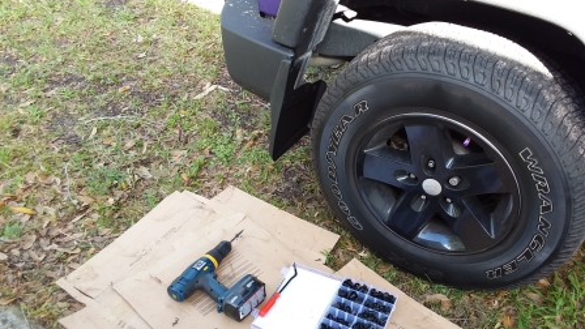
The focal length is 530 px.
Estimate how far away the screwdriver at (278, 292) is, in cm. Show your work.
Edges: (296, 266), (260, 317)
True size across the line of sight ≈ 26.8 cm
Size in pixels = sqrt((296 - 260)^2 + (317 - 266)^2) = 62 px
Distance = focal length * true size / size in pixels = 530 * 26.8 / 62 = 229.1 cm
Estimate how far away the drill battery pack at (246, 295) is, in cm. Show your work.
Edges: (225, 314), (261, 281)
True size across the line of sight ≈ 20.3 cm
Size in pixels = sqrt((261 - 225)^2 + (314 - 281)^2) = 49 px
Distance = focal length * true size / size in pixels = 530 * 20.3 / 49 = 219.6 cm
